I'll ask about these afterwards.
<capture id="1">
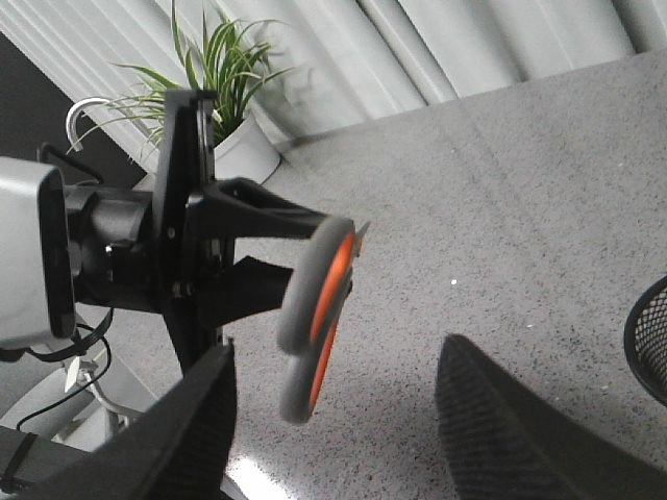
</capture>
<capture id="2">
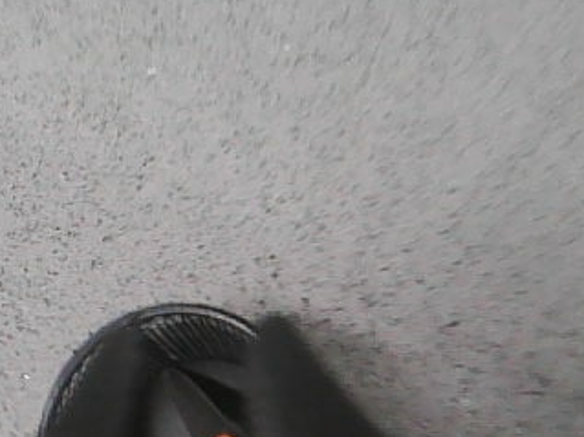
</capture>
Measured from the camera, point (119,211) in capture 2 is 16.1 in away.
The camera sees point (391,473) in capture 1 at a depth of 15.4 in.
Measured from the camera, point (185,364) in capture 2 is 13.2 in away.
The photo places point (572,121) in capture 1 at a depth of 22.2 in.
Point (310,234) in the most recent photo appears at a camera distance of 15.9 in.
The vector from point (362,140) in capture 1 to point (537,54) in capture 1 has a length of 13.3 in.
